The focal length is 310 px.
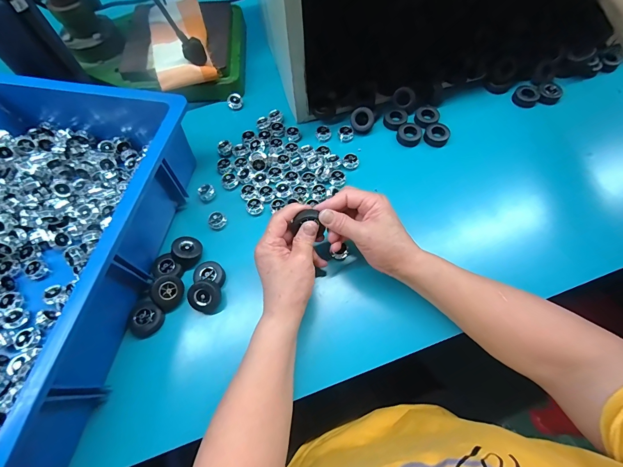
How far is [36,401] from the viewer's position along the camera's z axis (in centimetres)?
25.5

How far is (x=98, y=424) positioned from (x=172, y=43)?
0.545 meters

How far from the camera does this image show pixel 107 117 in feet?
1.508

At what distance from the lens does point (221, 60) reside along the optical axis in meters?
0.537

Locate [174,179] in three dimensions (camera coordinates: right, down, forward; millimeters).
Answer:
(-179, -70, 408)

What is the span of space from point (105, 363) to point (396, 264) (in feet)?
1.139

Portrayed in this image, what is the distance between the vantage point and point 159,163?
1.210ft

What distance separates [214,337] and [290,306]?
0.128 meters

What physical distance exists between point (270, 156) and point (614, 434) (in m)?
0.464

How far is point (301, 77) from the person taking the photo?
452 millimetres

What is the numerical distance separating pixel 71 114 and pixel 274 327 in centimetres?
46.6

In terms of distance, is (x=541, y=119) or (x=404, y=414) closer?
(x=404, y=414)

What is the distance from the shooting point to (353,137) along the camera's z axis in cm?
51.0

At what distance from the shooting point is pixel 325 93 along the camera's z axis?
20.42 inches

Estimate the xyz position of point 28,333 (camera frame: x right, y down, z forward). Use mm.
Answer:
(-329, 116, 364)

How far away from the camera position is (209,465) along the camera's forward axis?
10.69 inches

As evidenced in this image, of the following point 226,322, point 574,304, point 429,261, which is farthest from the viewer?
point 574,304

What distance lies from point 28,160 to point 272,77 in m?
0.403

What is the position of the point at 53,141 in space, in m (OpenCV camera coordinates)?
(-0.374, -0.133, 0.454)

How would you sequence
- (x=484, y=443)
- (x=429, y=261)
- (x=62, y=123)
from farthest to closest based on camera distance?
(x=62, y=123)
(x=429, y=261)
(x=484, y=443)

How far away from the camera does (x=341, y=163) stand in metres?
0.476

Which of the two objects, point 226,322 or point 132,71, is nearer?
point 226,322
